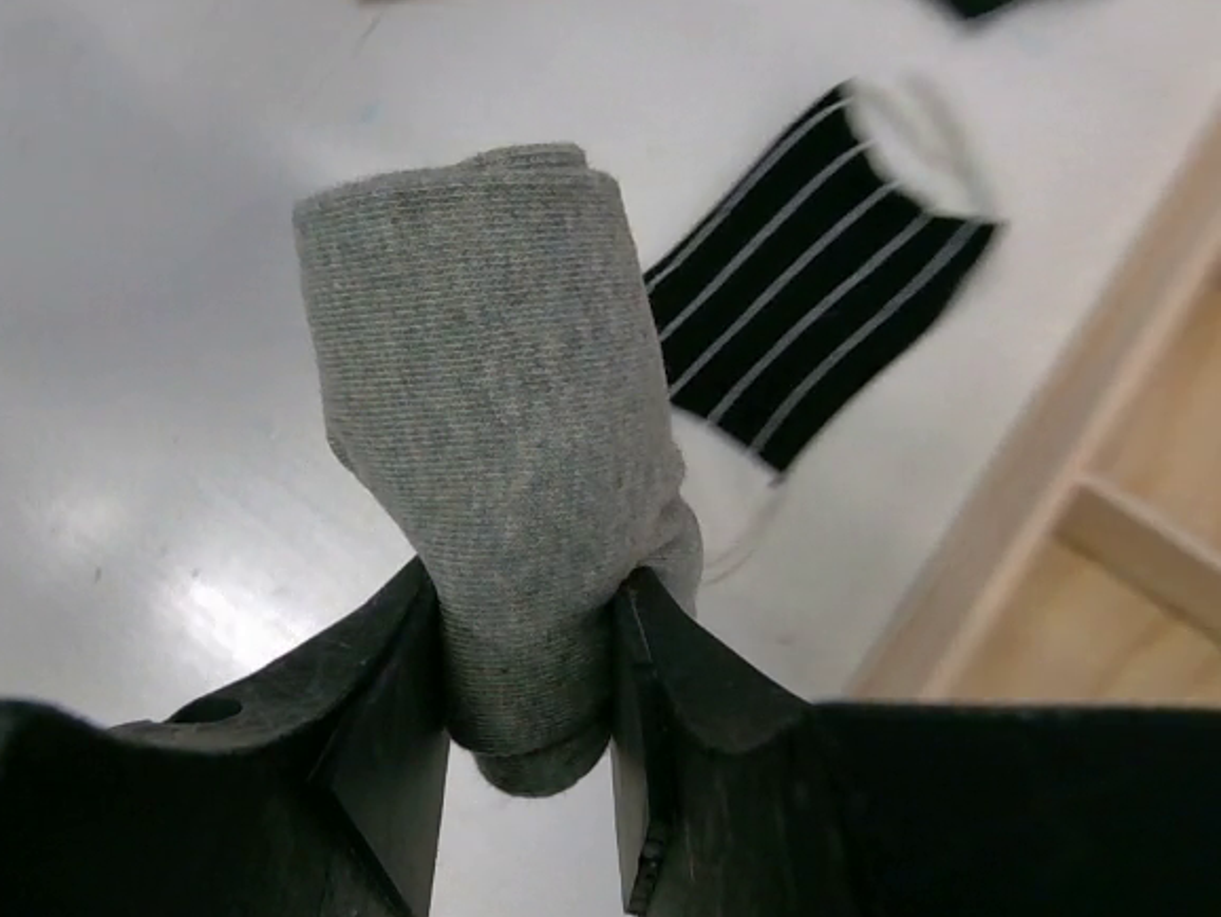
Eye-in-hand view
gripper aperture needed for the rolled grey sock at <493, 377> in metres? Leave out the unit.
=> 0.046
gripper aperture needed for the striped sock at <810, 271> in metres? Leave out the unit.
=> 0.112
The rolled grey sock at <493, 377>, length end to end in metres? Leave out the unit.
=> 0.091
How far does the rolled grey sock at <493, 377> lie from the point of view of this shot in metres? Leave out the unit.
=> 0.109
If you stretched a string from the table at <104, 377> straight to the wooden tray at <1021, 503>, how long would it be in metres? Leave out the unit.
=> 0.309
